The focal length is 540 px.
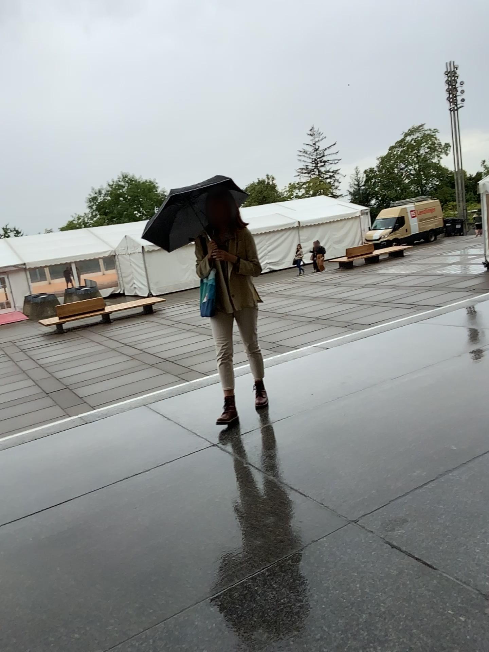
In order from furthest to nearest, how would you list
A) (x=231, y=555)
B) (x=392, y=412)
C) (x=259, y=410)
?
1. (x=392, y=412)
2. (x=259, y=410)
3. (x=231, y=555)

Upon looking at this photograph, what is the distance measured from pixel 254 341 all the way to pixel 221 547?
1.93 meters

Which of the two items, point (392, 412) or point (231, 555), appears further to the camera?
point (392, 412)

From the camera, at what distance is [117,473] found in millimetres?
3480

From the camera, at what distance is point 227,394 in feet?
12.2

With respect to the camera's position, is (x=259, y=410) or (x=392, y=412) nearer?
(x=259, y=410)

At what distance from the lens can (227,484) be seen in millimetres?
3125

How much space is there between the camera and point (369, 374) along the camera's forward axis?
4.75 m

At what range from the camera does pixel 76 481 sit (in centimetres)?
346

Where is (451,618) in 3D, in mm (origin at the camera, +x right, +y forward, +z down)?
(703, 1855, 1010)

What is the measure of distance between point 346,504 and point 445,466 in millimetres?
638

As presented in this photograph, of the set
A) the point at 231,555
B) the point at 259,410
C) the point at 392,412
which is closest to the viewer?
the point at 231,555

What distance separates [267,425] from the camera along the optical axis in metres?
3.48

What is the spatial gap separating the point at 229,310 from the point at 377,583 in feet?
7.72

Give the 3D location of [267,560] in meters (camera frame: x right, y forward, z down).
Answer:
(0.09, 2.34, 1.02)

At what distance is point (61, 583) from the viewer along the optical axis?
241 cm

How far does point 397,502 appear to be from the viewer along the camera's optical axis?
104 inches

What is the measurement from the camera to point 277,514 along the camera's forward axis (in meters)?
2.70

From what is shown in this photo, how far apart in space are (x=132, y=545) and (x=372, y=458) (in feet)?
4.64

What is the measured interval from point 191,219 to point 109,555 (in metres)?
2.52

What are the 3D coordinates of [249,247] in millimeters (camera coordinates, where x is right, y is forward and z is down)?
(31, 4098, -583)

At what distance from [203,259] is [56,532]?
2142 mm
